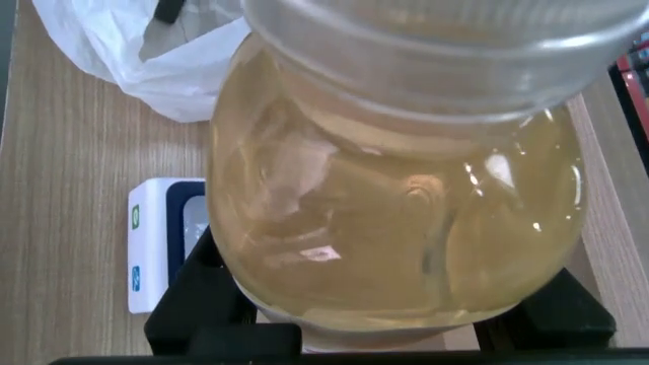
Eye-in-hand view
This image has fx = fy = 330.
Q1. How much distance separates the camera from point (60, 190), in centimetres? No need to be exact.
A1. 25 centimetres.

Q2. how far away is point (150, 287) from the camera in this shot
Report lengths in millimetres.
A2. 221 millimetres.

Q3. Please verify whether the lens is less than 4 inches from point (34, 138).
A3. No.

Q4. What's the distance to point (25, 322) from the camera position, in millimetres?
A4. 216 millimetres.

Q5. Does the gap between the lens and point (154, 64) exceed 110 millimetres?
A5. Yes.

